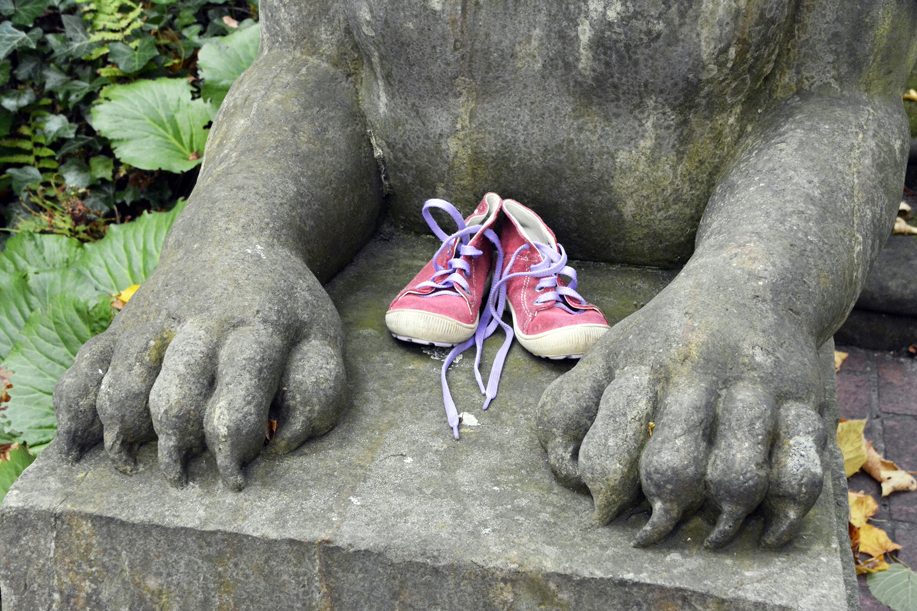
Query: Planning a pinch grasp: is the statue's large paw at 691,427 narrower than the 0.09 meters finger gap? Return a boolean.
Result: False
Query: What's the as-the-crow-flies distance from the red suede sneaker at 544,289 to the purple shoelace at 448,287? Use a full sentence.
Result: The estimated distance from the purple shoelace at 448,287 to the red suede sneaker at 544,289 is 0.083 meters.
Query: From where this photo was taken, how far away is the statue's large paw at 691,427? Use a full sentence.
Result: The z-distance from the camera to the statue's large paw at 691,427 is 0.906 meters.
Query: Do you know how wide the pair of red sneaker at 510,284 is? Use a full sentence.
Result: For the pair of red sneaker at 510,284, the width is 0.174 meters.
